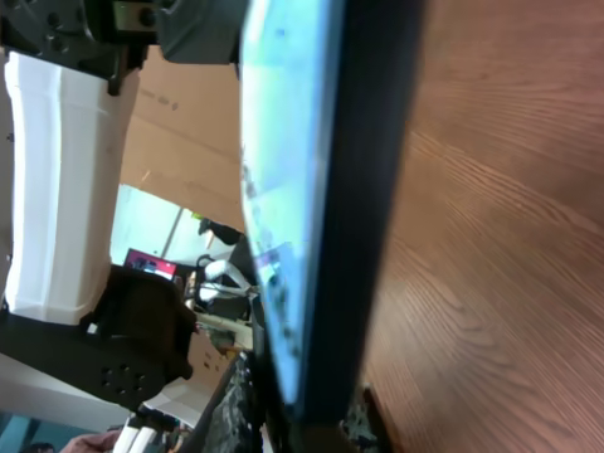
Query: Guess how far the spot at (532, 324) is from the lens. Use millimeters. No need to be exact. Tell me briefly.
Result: Around 431 millimetres.
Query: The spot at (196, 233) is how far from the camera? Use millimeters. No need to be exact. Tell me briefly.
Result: 4065 millimetres, roughly.
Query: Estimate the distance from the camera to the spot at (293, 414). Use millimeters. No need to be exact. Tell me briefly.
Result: Somewhere near 63 millimetres.
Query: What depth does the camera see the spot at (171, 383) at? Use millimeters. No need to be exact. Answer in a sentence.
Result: I'd estimate 317 millimetres.
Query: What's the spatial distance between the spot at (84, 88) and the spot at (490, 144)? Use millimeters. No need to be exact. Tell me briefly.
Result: About 549 millimetres, straight-line.
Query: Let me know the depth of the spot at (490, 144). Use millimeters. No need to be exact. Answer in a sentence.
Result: It's roughly 600 millimetres from the lens.
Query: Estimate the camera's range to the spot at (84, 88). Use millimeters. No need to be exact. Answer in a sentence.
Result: It's about 213 millimetres away.
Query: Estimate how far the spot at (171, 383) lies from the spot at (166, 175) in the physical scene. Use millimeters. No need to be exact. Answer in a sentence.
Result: They're about 683 millimetres apart.
